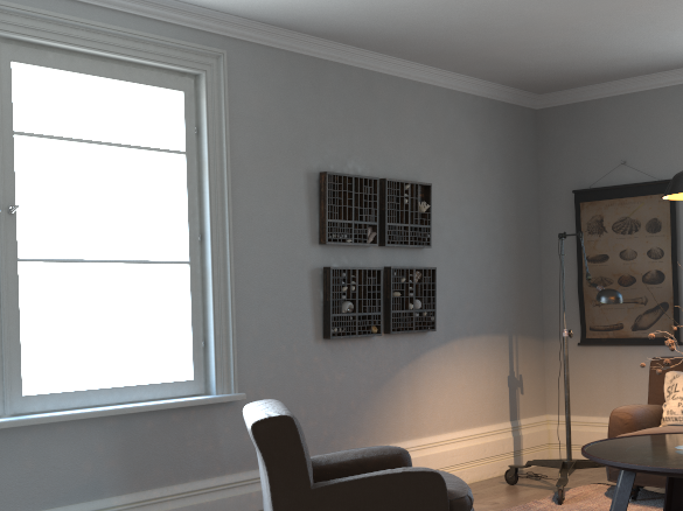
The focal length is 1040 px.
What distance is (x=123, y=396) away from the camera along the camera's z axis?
4908mm

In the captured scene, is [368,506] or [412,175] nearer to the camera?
[368,506]

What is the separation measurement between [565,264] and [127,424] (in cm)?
392

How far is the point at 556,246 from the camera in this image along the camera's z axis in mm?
7703

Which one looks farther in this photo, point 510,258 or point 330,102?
point 510,258

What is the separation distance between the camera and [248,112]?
18.4 ft

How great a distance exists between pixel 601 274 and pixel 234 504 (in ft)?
11.2

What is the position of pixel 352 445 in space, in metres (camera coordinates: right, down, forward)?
(0.06, 1.12, 6.06)

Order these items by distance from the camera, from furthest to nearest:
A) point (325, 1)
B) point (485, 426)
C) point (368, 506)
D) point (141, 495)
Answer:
point (485, 426) > point (325, 1) > point (141, 495) > point (368, 506)

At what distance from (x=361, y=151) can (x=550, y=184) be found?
2.06 meters

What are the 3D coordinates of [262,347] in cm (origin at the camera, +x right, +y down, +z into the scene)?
(-43, 49, 556)

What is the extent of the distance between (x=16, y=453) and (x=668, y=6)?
3964 mm

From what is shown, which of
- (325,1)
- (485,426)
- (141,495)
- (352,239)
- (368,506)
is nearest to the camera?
(368,506)

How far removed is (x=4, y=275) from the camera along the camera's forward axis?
14.7 feet

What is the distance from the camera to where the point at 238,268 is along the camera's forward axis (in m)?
5.47

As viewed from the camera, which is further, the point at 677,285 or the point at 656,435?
the point at 677,285

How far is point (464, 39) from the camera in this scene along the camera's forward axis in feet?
19.9

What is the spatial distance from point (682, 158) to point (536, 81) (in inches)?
44.3

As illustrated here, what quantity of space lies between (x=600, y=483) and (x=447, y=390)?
3.73 feet

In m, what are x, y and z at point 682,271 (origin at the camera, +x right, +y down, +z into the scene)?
(2.33, 0.11, 7.06)

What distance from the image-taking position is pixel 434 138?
6.86 m

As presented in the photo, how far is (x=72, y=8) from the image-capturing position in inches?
189

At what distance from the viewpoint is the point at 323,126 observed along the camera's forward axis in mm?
6043
